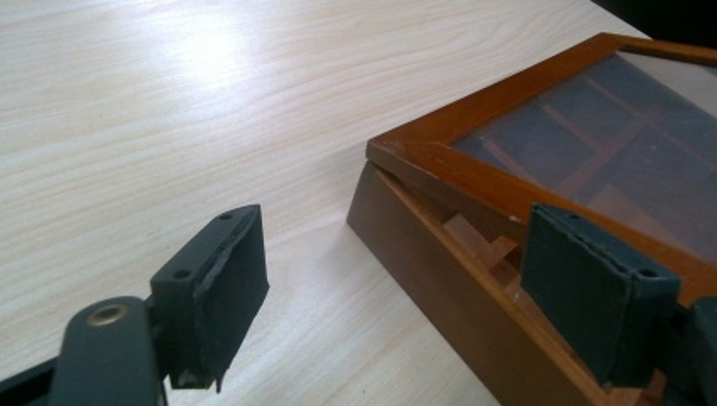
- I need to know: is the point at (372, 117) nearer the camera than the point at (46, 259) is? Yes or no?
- No.
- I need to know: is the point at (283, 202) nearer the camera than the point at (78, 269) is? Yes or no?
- No.
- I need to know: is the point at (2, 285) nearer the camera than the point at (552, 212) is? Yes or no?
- No.
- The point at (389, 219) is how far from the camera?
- 17.9 centimeters or so.
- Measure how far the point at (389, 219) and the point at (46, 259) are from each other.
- Close to 15.6 centimeters.
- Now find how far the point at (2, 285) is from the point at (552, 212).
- Looks like 20.9 centimeters.
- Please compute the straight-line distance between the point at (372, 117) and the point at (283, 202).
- Approximately 9.9 centimeters.
